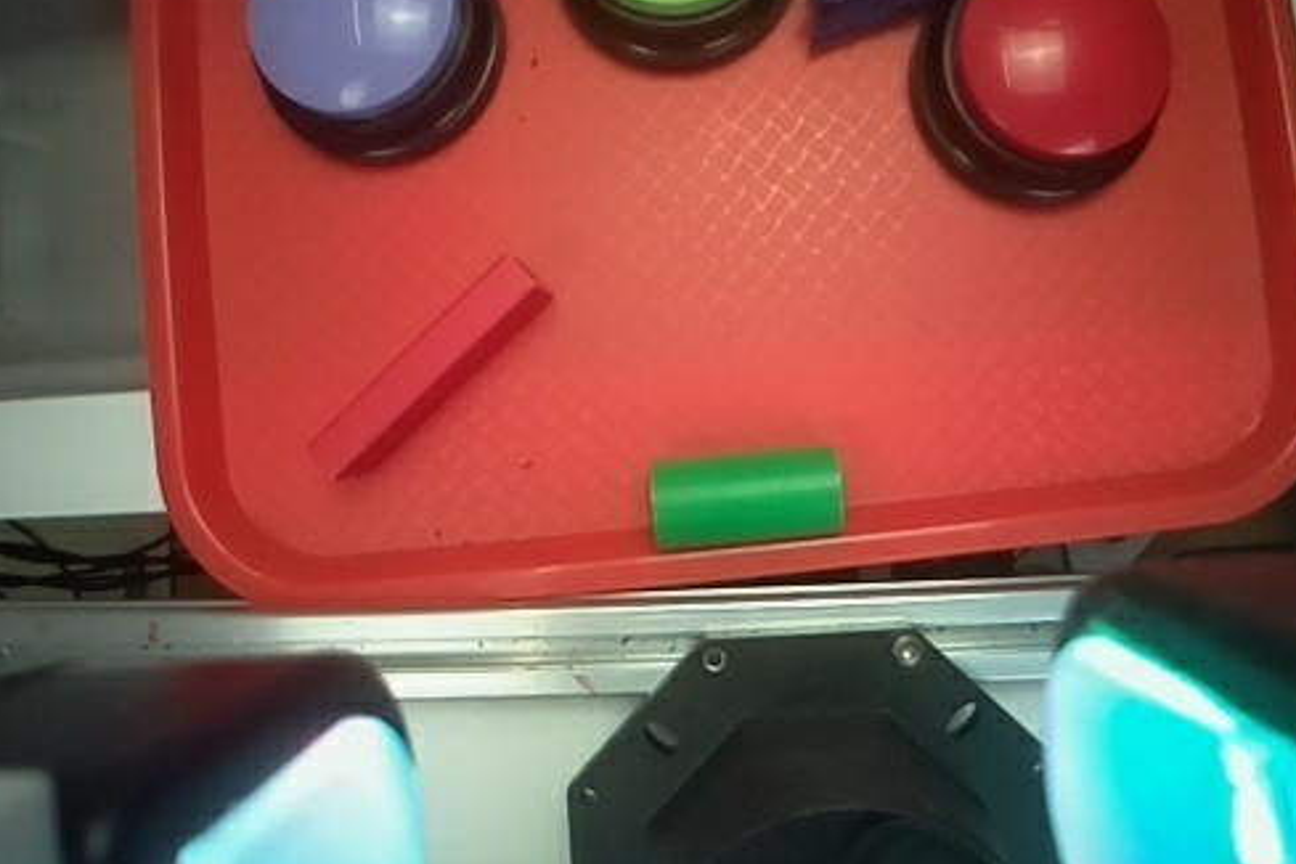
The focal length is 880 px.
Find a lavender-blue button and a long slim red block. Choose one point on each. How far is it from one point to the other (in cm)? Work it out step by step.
Lavender-blue button: at (367, 14), depth ≈ 27.2 cm
Long slim red block: at (433, 367), depth ≈ 27.5 cm
Gap across the image ≈ 11.5 cm
Depth gap = 27.5 - 27.2 = 0.3 cm
Distance = √(gap across the image² + depth gap²) = √(11.5² + 0.3²) = 11.5 cm
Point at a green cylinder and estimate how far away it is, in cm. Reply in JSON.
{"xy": [746, 499], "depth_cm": 27.4}
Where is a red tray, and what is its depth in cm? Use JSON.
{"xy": [735, 255], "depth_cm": 30.4}
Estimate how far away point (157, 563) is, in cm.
29.5
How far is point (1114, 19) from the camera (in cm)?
27.3
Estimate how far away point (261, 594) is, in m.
0.28
